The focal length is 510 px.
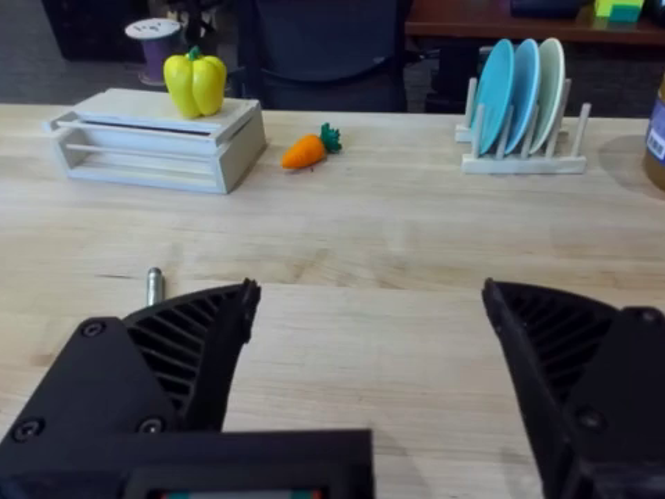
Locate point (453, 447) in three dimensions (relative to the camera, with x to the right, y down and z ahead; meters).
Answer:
(0.073, 0.118, 0.300)

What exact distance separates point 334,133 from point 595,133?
0.31 metres

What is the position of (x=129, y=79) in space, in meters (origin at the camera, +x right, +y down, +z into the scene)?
(-1.193, -1.005, 3.064)

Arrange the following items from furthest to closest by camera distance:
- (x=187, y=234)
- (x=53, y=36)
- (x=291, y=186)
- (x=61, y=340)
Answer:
(x=53, y=36)
(x=291, y=186)
(x=187, y=234)
(x=61, y=340)

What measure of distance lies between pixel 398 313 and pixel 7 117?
575 millimetres

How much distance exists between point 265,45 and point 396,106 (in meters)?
0.39

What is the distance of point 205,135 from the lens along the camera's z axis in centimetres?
50.9

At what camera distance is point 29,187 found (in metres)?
0.54

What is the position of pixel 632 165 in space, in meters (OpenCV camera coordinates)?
(0.321, -0.090, 0.521)

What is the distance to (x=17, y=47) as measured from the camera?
11.471ft

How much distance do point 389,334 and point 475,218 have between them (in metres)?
0.16

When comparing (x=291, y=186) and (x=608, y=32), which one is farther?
(x=608, y=32)

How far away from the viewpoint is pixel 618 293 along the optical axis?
384 millimetres

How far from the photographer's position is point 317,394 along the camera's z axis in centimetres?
33.4

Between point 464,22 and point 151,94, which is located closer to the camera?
point 151,94

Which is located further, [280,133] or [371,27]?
[371,27]

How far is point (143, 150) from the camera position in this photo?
53.8 centimetres

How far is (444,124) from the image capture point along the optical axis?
1.994 feet

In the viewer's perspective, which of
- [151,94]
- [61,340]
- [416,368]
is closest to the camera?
[416,368]

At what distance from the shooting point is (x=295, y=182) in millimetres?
524

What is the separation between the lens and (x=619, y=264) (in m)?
0.41

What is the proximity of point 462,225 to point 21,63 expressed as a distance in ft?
12.16

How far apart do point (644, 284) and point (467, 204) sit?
0.17m
